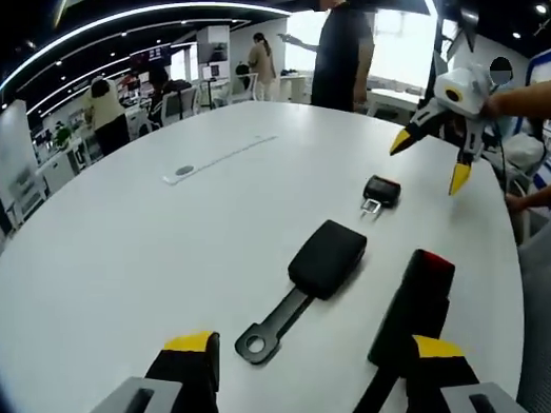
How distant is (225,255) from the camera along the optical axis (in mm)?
240

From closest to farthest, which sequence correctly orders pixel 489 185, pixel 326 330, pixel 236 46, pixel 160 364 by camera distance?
1. pixel 160 364
2. pixel 326 330
3. pixel 489 185
4. pixel 236 46

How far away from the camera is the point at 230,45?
372.4cm

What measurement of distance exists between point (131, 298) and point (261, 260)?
0.524 feet

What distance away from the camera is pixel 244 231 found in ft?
0.882

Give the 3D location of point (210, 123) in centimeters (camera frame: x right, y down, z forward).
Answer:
(-23.0, -28.5, 71.2)

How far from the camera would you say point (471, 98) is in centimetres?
19.3

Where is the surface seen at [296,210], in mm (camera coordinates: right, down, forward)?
(28, 5, 294)

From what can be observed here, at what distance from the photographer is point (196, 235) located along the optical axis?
0.270 m

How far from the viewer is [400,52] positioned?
9.489 ft

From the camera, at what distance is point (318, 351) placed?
0.488ft

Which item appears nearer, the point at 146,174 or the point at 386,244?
the point at 386,244

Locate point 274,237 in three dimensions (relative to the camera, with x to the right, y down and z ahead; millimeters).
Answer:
(-1, 36, 256)

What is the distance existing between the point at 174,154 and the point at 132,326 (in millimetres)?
438

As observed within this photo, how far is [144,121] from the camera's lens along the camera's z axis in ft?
5.729

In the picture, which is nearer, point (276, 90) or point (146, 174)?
point (146, 174)

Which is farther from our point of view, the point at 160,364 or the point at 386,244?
the point at 386,244

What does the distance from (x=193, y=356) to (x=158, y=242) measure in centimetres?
22.3

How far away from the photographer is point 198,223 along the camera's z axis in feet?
0.946

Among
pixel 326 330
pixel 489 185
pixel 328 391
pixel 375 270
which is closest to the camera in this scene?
pixel 328 391

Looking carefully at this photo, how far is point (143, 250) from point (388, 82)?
14.671 ft

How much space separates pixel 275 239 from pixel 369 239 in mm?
110

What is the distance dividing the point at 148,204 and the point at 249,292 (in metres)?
0.255
